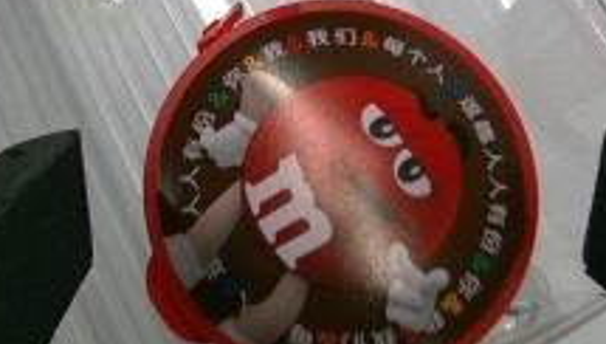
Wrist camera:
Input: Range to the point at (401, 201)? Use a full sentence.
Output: The depth at the point at (401, 201) is 97 mm.
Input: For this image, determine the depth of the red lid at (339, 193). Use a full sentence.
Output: From the viewpoint of this photo, the red lid at (339, 193) is 96 mm away.
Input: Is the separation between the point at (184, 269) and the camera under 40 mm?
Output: Nope.
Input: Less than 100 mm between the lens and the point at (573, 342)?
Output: Nope.
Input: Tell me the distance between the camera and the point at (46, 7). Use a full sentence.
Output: The distance between the lens and the point at (46, 7) is 181 mm.
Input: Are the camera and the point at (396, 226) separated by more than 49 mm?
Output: Yep.
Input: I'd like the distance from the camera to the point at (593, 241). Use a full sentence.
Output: The camera sees the point at (593, 241) at a depth of 98 mm.
